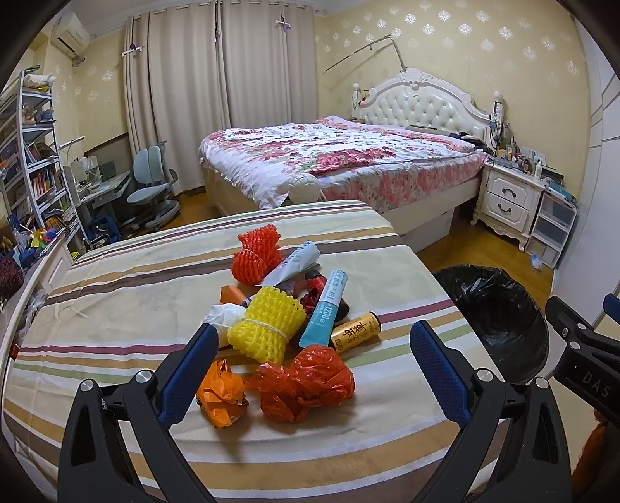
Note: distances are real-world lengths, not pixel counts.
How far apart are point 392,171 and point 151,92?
2668mm

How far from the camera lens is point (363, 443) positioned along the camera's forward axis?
0.136 metres

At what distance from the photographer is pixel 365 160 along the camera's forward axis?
2.726 ft

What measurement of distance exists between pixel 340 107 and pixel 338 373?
3493mm

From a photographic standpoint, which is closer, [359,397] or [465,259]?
[359,397]

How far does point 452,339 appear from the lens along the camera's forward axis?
0.207 metres

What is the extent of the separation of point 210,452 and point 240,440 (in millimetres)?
28

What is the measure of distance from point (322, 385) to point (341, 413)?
4.0 cm

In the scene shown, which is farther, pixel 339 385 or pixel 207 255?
pixel 207 255

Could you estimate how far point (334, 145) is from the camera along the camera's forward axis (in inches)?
40.67

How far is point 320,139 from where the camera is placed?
1.279m

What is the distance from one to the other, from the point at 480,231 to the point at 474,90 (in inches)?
52.62

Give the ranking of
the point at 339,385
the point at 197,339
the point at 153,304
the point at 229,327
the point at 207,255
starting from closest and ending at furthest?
1. the point at 197,339
2. the point at 339,385
3. the point at 229,327
4. the point at 153,304
5. the point at 207,255

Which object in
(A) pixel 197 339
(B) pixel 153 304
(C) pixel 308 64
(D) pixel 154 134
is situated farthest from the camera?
(C) pixel 308 64

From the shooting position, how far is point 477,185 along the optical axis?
1466mm

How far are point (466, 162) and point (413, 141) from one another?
373 mm

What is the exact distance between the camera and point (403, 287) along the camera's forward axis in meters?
0.274

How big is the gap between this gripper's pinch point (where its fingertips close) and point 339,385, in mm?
58

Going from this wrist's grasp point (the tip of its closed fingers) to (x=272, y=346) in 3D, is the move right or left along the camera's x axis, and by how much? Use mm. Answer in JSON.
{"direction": "left", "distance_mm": 31}

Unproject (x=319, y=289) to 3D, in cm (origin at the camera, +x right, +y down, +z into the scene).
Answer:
(0.7, 3.1, 24.7)

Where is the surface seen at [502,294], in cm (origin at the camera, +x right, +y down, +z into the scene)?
(37.0, 6.7, 35.2)

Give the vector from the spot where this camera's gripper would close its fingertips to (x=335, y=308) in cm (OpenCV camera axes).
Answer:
(2.1, 0.9, 8.4)

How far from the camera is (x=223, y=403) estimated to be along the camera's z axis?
136 millimetres

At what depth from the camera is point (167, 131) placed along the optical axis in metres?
1.988

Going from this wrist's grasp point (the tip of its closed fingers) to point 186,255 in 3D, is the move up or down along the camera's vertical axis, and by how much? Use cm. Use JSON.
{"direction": "up", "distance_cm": 4.2}

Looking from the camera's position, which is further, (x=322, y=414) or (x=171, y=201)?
(x=171, y=201)

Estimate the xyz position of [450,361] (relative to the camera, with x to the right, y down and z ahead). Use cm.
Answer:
(5.3, 3.9, 7.4)
